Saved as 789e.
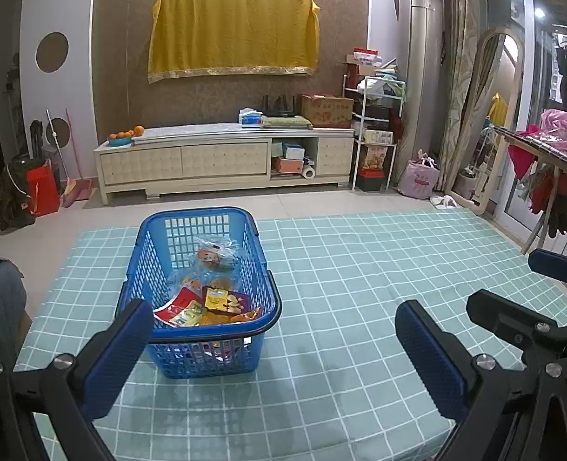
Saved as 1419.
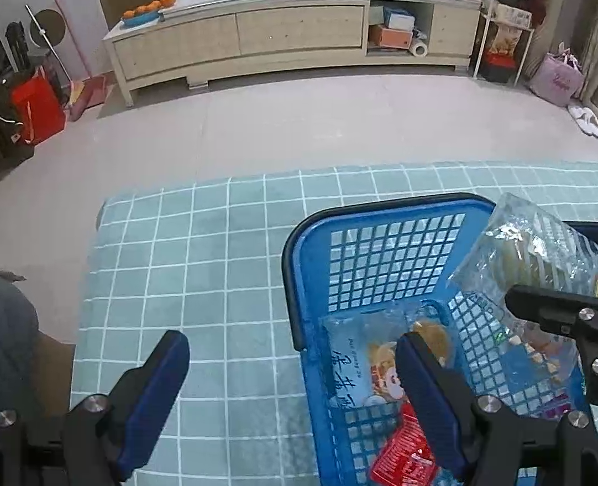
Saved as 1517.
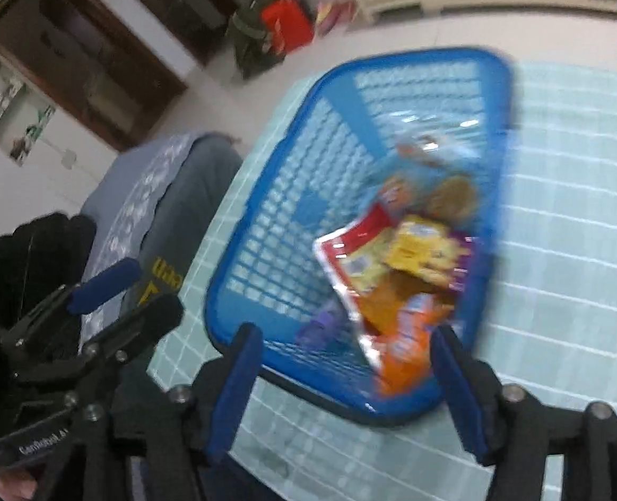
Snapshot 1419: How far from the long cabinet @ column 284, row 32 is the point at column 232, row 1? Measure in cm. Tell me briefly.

About 25.5 cm.

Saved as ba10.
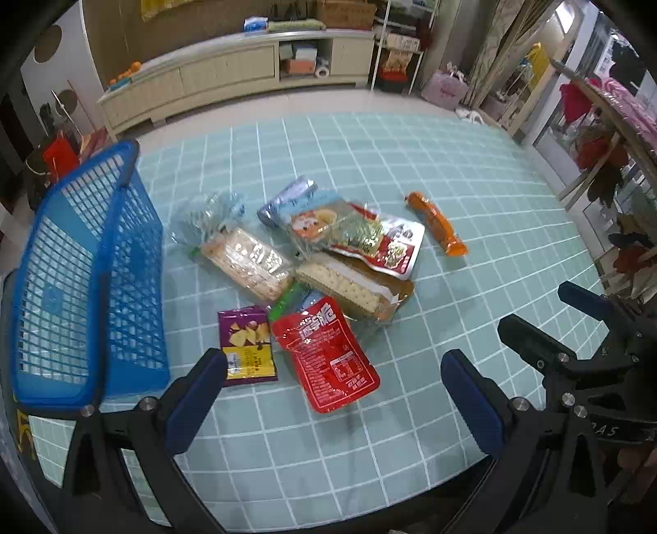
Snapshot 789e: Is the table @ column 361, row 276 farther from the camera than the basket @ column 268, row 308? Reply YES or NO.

YES

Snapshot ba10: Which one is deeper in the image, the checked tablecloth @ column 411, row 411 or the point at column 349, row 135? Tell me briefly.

The point at column 349, row 135, by depth.

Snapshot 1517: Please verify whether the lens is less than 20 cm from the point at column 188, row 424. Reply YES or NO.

YES

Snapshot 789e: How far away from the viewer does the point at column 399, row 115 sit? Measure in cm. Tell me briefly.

Close to 173.7 cm.

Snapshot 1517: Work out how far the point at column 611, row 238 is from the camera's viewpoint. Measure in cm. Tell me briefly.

About 18.0 cm from the camera.

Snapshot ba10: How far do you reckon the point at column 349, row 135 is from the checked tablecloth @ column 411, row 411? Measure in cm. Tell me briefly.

approx 38.1 cm

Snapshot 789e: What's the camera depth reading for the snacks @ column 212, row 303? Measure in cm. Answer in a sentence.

The camera is 36.5 cm from the snacks @ column 212, row 303.

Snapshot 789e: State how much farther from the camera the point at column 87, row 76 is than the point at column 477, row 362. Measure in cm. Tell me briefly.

133.1 cm.

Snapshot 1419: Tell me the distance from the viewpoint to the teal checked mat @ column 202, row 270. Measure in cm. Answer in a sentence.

The teal checked mat @ column 202, row 270 sits about 34.9 cm away.

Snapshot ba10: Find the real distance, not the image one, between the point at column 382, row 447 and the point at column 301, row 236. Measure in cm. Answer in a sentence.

That's roughly 20.7 cm.

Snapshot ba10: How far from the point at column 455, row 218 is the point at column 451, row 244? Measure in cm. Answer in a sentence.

They're about 5.7 cm apart.

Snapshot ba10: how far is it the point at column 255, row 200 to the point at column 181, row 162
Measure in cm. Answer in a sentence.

It comes to 16.1 cm.

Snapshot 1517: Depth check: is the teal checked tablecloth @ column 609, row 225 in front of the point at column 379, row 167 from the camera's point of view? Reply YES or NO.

YES

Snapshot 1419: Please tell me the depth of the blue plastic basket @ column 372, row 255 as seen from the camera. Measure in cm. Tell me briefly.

Close to 25.8 cm.

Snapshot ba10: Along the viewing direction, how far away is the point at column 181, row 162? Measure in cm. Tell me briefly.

Roughly 30.5 cm.

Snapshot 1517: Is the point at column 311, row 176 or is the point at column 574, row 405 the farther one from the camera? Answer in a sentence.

The point at column 311, row 176 is further.

